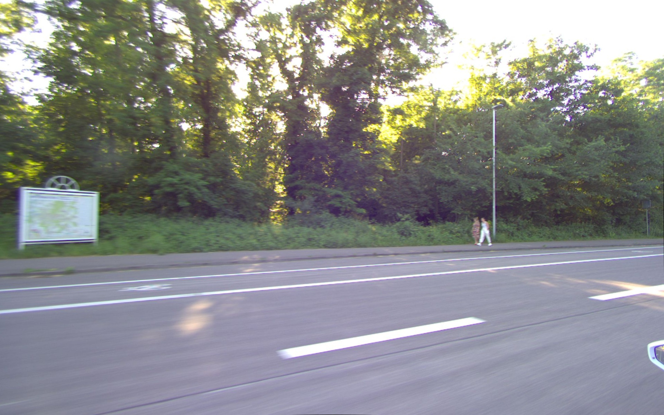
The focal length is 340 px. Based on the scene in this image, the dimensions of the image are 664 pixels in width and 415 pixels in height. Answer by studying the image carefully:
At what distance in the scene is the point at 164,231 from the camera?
15.1m

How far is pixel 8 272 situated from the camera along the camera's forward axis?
9.77 metres

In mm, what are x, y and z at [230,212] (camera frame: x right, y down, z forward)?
(-6263, 159, 20469)

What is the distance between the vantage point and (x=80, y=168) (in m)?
19.1

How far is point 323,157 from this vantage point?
920 inches

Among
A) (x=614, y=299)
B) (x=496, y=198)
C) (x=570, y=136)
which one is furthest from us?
(x=570, y=136)

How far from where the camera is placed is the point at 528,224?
25216 mm

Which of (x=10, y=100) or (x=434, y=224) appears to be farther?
(x=434, y=224)

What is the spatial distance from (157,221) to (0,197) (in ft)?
25.0

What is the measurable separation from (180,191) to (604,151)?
28.3m

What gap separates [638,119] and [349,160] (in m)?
23.8

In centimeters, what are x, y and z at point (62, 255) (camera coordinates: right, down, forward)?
(-1002, 159, 1252)

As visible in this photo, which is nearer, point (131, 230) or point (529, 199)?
point (131, 230)

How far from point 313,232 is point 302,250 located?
2812 mm

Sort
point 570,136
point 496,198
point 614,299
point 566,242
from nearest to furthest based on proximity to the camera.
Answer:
point 614,299 < point 566,242 < point 496,198 < point 570,136

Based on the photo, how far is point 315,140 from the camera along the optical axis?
75.9 ft

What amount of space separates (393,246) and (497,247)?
563 cm

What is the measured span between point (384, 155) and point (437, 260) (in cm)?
1065

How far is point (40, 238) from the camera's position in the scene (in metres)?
13.3

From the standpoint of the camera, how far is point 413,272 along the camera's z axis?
8981mm

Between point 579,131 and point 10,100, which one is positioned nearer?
point 10,100

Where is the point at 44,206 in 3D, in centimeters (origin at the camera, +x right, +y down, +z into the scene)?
(-1135, -13, 1333)

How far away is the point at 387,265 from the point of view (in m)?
10.4
